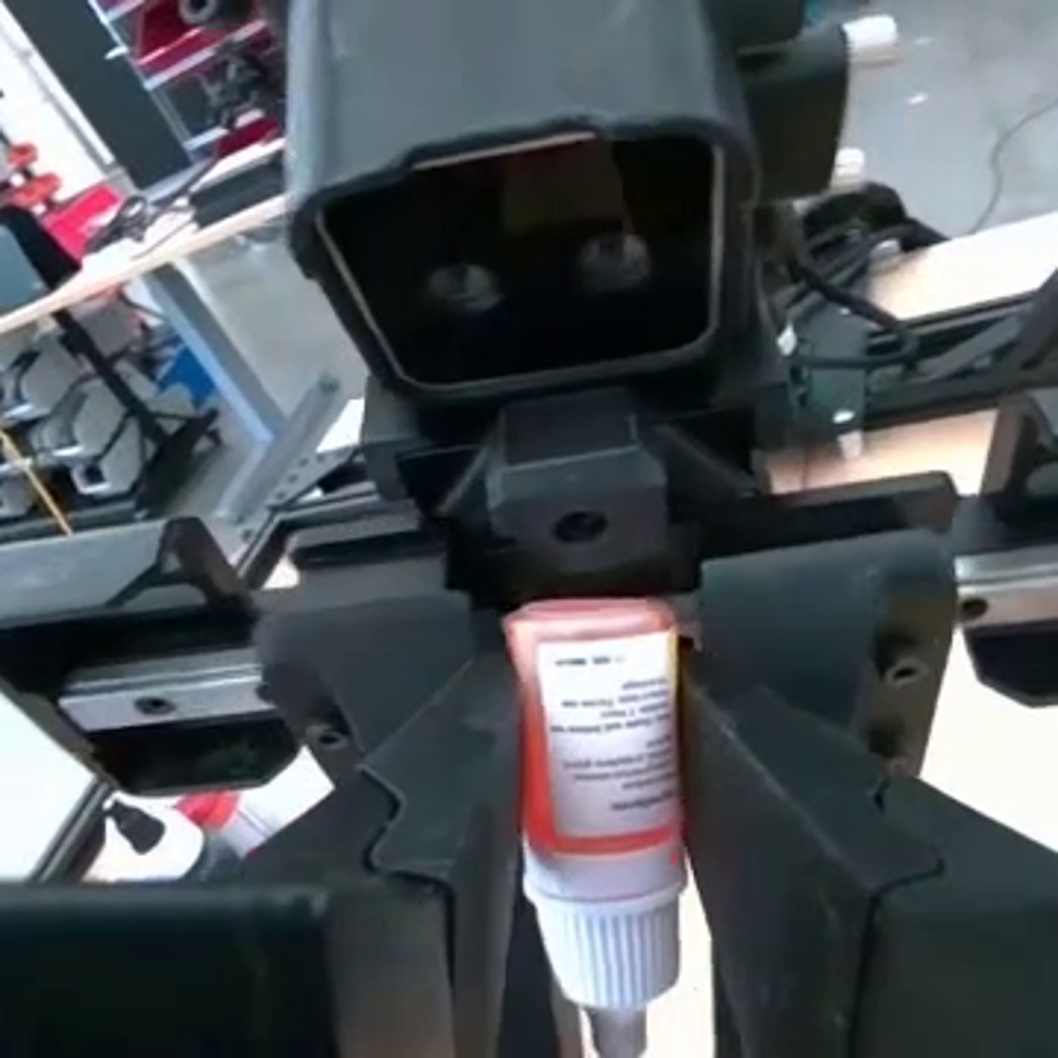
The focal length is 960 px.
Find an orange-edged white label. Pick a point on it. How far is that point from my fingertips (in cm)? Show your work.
Where the fingertips would meet: at (601, 703), depth ≈ 11.0 cm
Orange-edged white label: at (606, 677), depth ≈ 9.6 cm
Ahead = object depth - fingertip depth = 9.6 - 11.0 = -1.4 cm
Right of the fingertips ≈ -0.1 cm
Down from the fingertips ≈ -0.5 cm
Straight-line distance = √(ahead² + right² + down²) = √((-1.4)² + (-0.1)² + (-0.5)²) = 1.5 cm
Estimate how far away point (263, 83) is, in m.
2.428
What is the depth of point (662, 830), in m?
0.100
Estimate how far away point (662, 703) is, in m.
0.098
